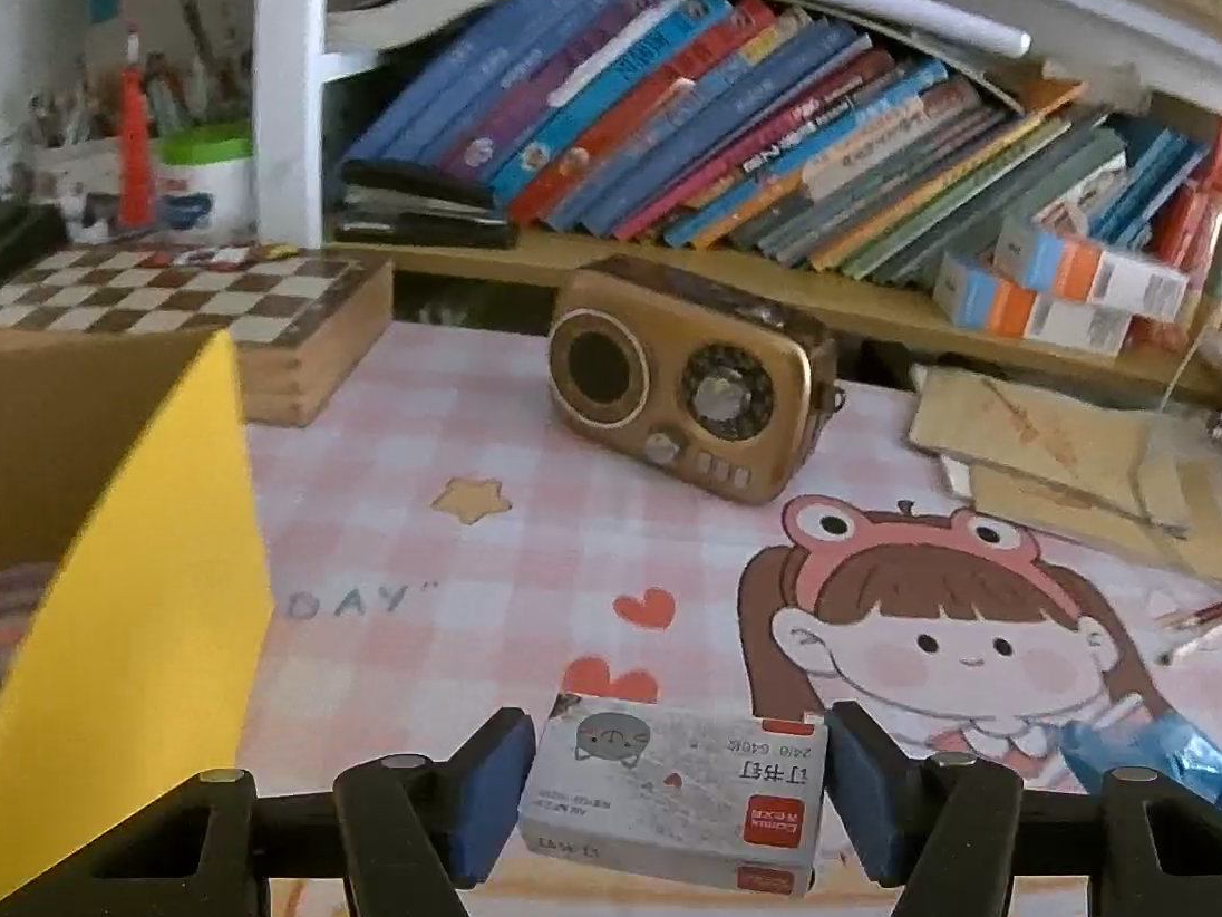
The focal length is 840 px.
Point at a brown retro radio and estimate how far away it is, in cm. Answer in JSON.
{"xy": [684, 373], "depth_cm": 37.3}
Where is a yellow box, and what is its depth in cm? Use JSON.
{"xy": [102, 459], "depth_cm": 23.3}
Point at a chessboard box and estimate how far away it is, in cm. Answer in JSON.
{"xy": [288, 383], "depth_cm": 37.8}
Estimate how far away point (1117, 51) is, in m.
0.544
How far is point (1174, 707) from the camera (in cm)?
32.0
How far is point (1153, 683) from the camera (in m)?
0.332
